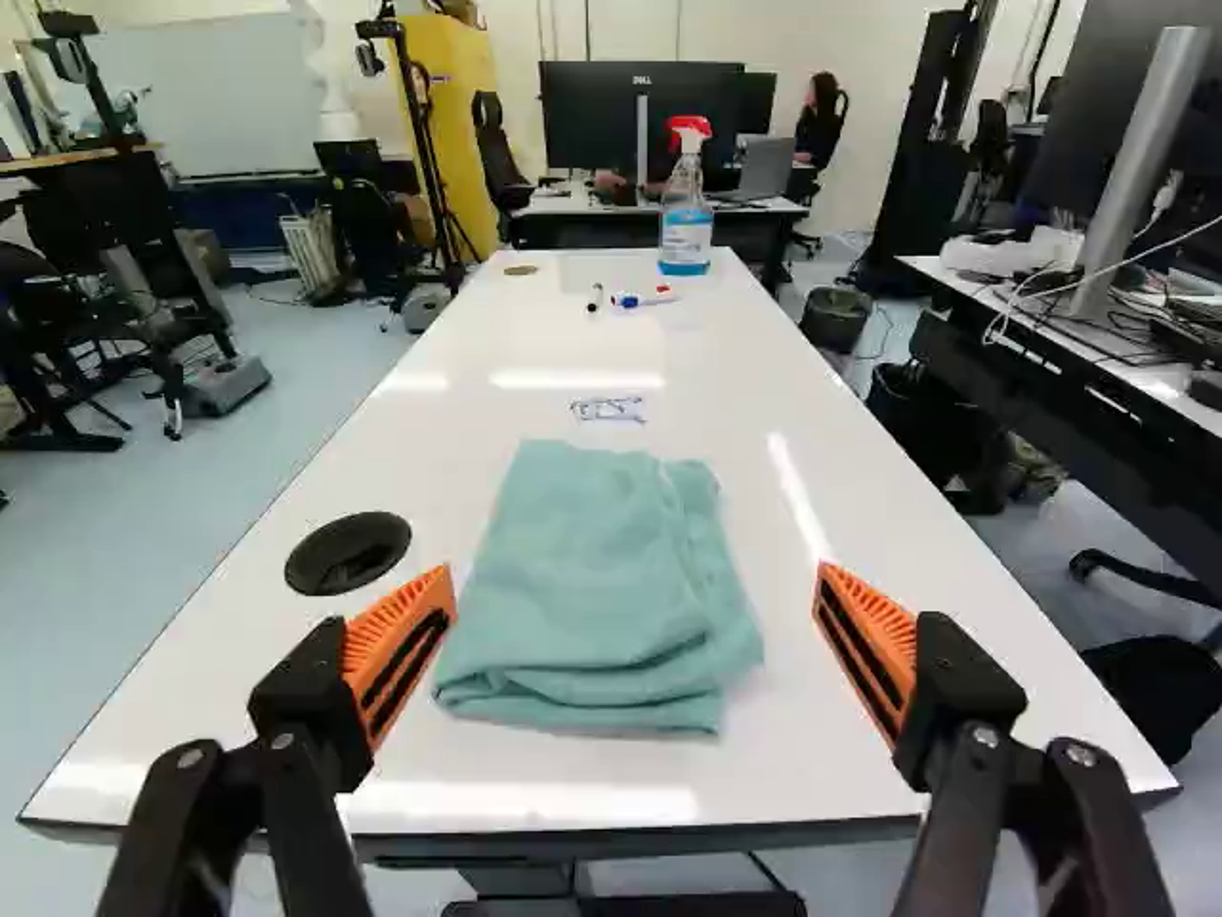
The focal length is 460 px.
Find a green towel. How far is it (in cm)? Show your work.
Location: (602, 593)
Edge pixels: (468, 575), (752, 609)
Size in the image = √((752 − 468)² + (609 − 575)²) = 286 px
Real size ≈ 17.7 cm
Distance = focal length × real size ÷ size in the image = 460 × 17.7 ÷ 286 = 28.5 cm
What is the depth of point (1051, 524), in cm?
146.7
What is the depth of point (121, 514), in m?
1.534
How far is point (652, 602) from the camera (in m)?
0.273
